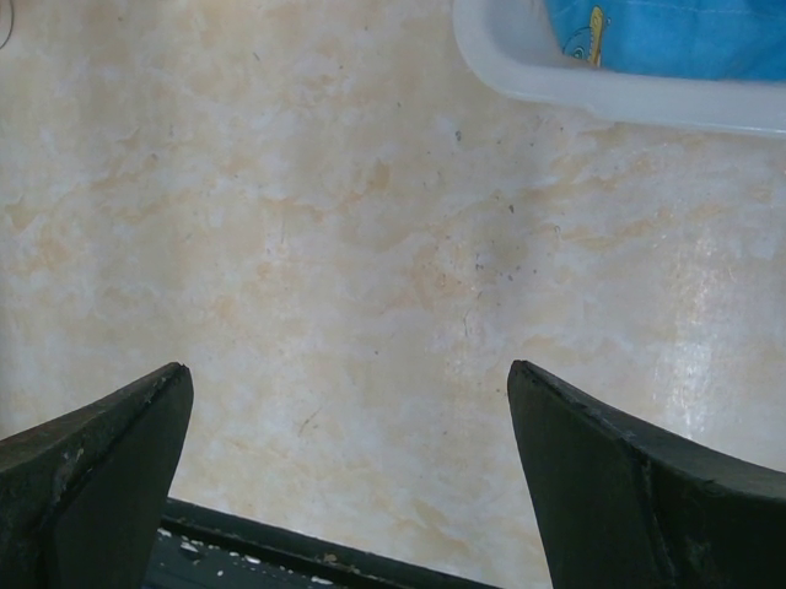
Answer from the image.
The gripper's remaining advance to be level with the blue packet at column 705, row 39 is 16 centimetres.
From the hand's current position, the blue packet at column 705, row 39 is to the right.
